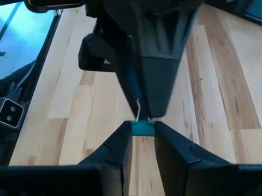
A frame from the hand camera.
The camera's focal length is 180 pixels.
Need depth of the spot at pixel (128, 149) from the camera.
73 millimetres
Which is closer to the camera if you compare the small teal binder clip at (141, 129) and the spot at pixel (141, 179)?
the small teal binder clip at (141, 129)
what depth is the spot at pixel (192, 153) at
66 millimetres
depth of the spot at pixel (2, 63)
1667 millimetres
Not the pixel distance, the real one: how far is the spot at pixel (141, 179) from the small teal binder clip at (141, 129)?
177 millimetres
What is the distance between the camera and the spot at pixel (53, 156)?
291 millimetres
